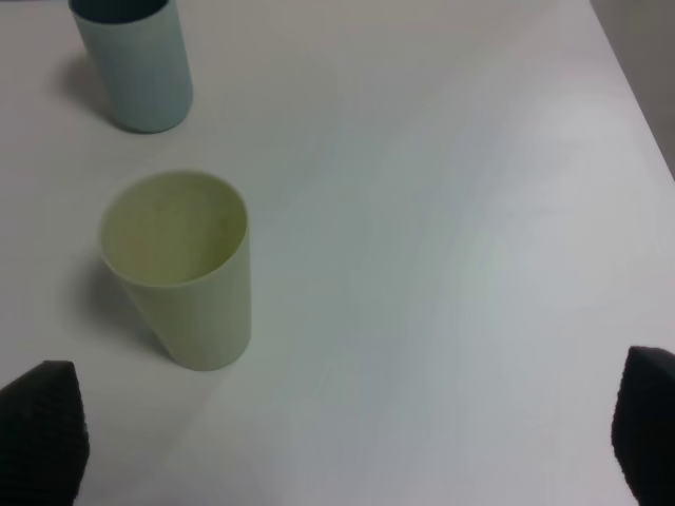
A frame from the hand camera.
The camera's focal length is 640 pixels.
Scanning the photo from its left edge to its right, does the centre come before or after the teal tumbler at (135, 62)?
after
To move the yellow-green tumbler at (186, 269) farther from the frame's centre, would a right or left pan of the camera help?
right
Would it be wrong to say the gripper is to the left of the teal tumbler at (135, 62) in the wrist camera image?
yes
